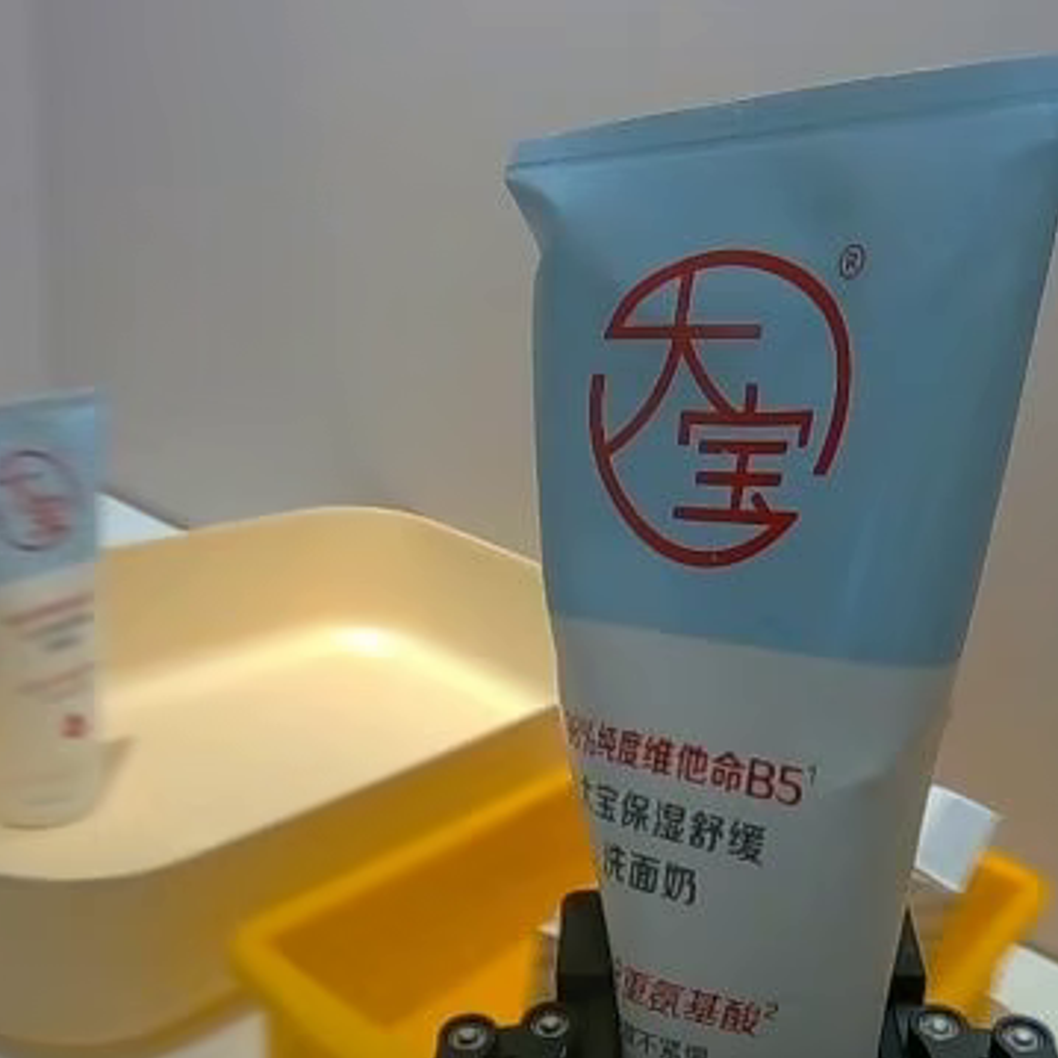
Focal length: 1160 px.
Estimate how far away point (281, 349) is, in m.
0.71
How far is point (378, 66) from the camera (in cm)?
60.3
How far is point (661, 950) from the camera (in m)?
0.15
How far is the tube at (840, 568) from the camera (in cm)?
13.9
